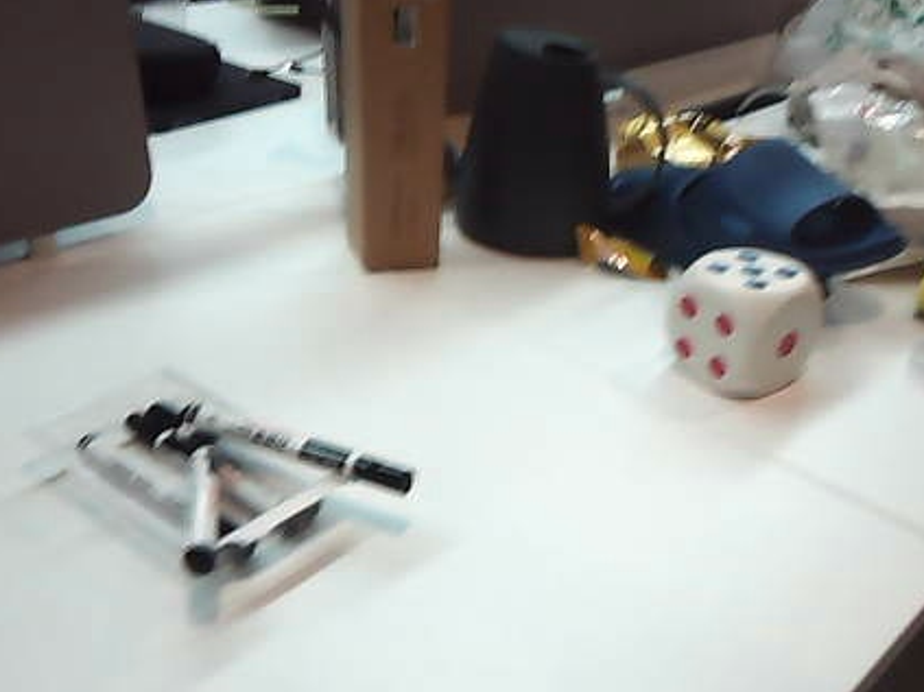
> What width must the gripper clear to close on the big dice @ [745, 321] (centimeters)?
11.1 cm
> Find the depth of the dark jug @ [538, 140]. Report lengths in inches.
33.1 in
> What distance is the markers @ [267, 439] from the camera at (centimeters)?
55.6 cm
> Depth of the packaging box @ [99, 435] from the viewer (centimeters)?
61.3 cm
